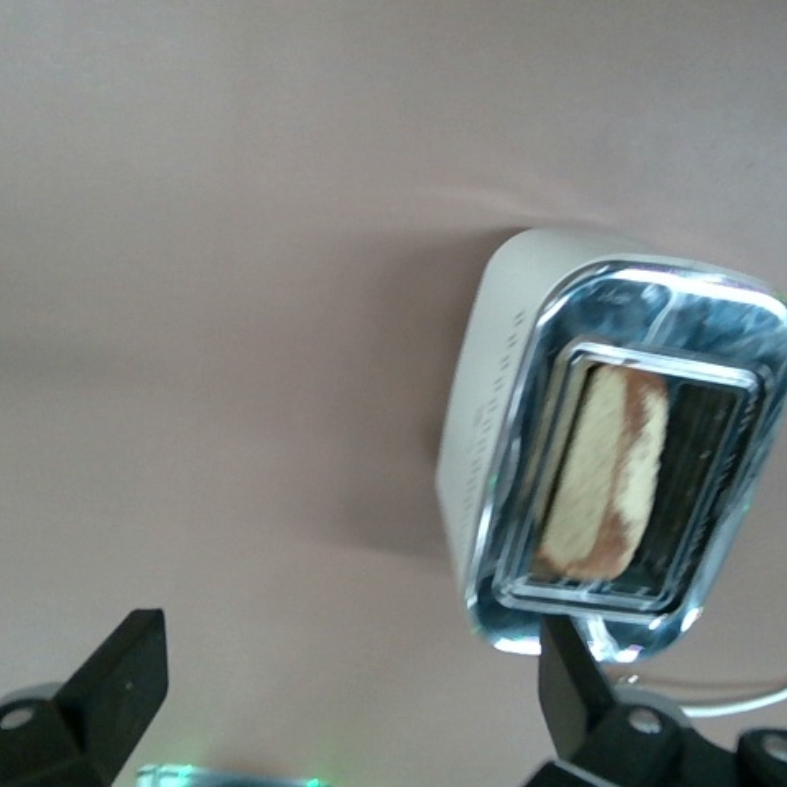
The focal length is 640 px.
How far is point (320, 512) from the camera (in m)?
0.551
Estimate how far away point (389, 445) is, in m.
0.533
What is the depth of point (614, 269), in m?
0.314
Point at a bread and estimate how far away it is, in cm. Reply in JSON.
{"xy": [599, 512], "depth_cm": 31.3}
